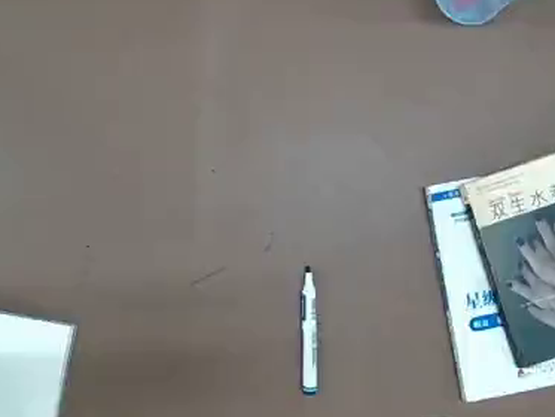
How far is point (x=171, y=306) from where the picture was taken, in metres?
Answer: Point (x=171, y=306) sits about 0.618 m away.
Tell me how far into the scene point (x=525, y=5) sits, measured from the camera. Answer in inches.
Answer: 25.3 in, roughly.
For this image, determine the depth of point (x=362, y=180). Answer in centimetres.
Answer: About 62.9 cm.
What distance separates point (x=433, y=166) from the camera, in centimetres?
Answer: Close to 63.2 cm.
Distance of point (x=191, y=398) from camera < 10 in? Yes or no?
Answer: no
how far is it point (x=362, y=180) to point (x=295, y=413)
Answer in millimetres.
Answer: Around 262 mm, point to point.
